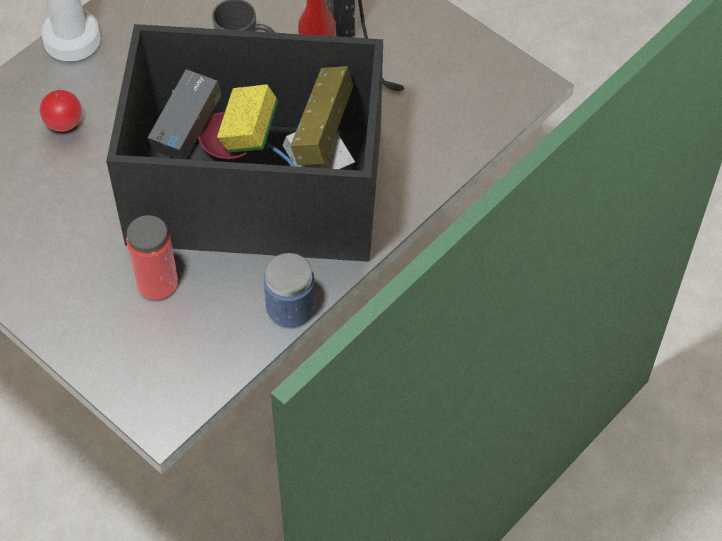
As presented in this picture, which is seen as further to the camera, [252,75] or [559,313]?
[252,75]

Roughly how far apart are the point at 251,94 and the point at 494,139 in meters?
0.435

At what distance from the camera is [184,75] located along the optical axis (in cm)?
233.3

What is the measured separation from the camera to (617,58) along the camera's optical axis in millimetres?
3526

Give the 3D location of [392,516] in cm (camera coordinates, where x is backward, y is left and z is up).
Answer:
(-221.4, -4.5, -35.1)

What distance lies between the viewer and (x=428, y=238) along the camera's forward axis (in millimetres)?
3259

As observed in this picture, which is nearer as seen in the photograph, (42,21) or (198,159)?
(198,159)

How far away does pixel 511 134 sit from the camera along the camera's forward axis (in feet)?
8.314

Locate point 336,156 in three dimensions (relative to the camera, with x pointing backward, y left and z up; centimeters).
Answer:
(-233.3, 3.6, 17.1)

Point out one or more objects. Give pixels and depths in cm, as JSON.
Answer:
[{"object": "sponge", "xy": [247, 118], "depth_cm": 229.7}]

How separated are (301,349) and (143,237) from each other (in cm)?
91.1

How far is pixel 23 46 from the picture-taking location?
3537mm

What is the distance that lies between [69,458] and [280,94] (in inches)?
36.51

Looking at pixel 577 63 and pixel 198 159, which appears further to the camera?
pixel 577 63

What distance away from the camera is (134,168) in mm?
2237

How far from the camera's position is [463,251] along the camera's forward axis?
1771 mm

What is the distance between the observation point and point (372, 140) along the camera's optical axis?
225.0cm

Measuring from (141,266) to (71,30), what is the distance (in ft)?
1.688
